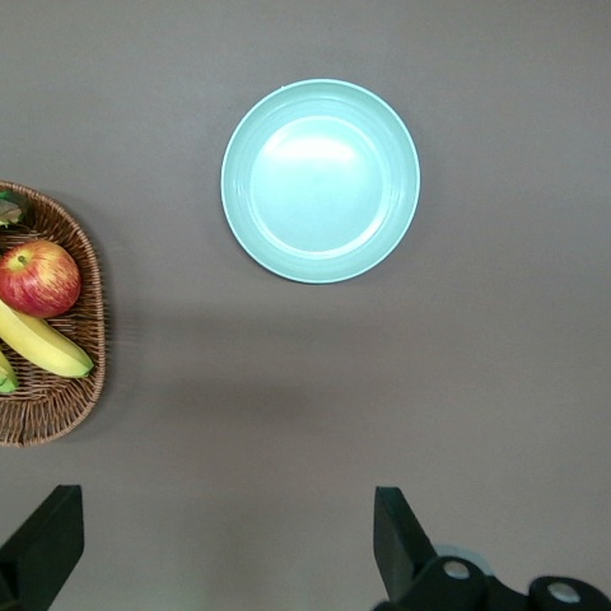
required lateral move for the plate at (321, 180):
Right.
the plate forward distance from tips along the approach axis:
35.7 cm.
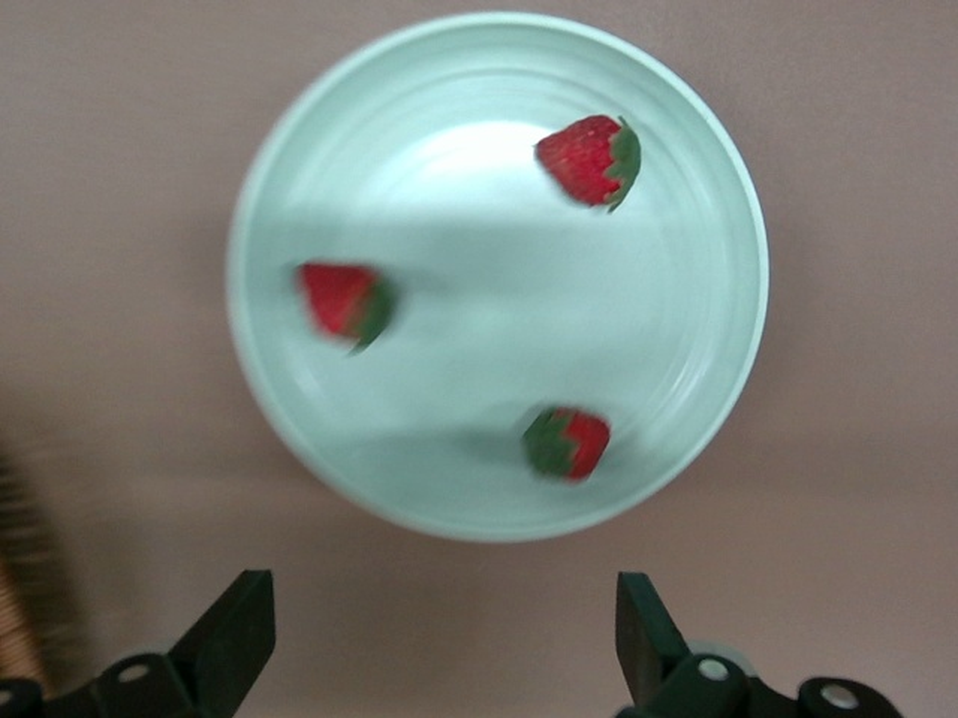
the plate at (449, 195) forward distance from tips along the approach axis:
6.9 cm.
